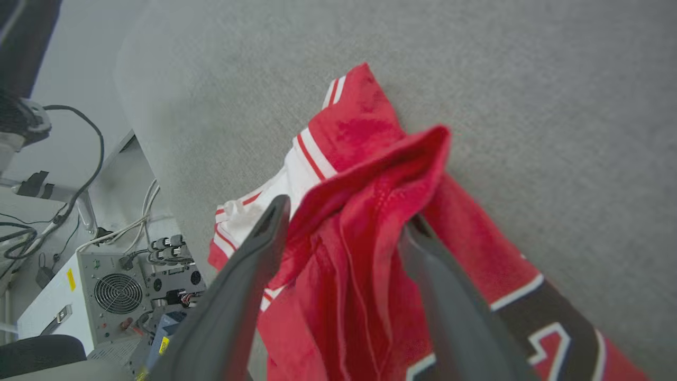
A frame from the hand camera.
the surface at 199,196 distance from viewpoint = 232 mm
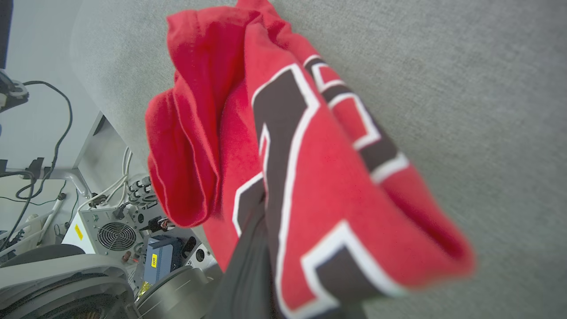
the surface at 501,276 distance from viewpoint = 117 mm
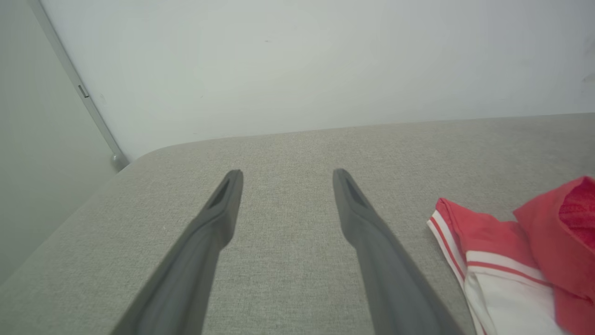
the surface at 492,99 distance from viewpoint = 608 mm
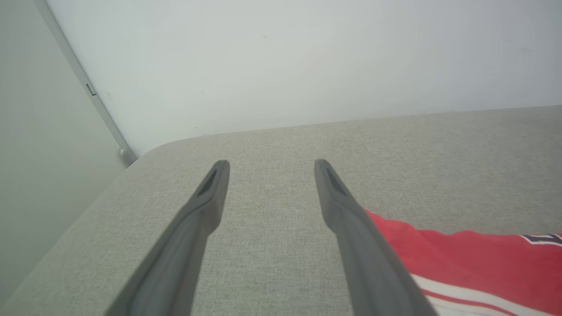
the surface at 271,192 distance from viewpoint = 281 mm
